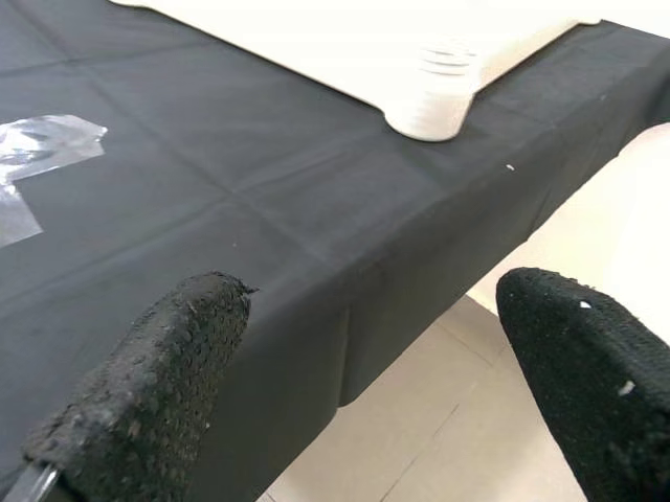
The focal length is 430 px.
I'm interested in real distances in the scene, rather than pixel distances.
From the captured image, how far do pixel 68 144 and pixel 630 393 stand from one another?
27.8 cm

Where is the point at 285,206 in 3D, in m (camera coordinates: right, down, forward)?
(-0.030, -0.023, 0.227)

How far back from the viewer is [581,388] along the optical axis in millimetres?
72

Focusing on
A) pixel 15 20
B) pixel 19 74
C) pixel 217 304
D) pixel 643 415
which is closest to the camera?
pixel 643 415

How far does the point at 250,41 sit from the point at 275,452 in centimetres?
31.9

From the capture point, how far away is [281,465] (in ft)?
0.754

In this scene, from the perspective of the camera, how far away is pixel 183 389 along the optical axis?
6.9 centimetres

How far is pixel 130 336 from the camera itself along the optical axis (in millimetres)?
69

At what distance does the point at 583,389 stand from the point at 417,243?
6.54 inches

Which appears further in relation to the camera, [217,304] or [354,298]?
[354,298]

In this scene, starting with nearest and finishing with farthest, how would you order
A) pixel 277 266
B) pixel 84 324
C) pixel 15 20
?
pixel 84 324, pixel 277 266, pixel 15 20

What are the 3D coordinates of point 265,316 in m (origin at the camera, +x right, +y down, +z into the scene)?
(-0.031, 0.027, 0.177)

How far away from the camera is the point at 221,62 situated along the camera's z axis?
346mm

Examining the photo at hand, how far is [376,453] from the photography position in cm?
80.7

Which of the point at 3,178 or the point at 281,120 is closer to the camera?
the point at 3,178

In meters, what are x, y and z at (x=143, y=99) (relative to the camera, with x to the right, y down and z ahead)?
(-0.134, -0.102, 0.287)

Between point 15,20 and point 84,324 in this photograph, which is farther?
point 15,20

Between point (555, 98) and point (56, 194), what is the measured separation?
0.385m

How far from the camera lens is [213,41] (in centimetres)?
37.2

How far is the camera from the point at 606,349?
0.222 ft

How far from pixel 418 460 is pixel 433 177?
706 mm

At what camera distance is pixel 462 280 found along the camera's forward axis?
310mm

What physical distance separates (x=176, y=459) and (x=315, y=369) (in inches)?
5.78
